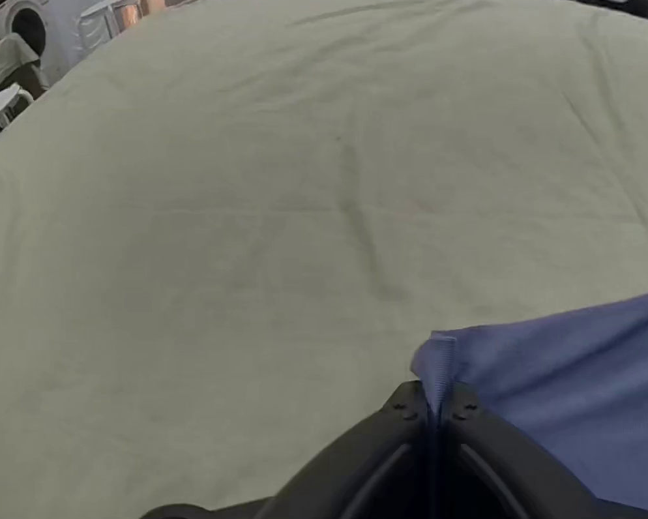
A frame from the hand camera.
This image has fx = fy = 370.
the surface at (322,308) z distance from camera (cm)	19
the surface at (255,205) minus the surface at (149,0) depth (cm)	-376
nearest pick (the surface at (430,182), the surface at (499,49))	surface at (430,182)
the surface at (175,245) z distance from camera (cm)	23
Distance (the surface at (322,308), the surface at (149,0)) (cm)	574
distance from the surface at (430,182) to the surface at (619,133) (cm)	20
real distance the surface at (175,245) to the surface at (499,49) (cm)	41
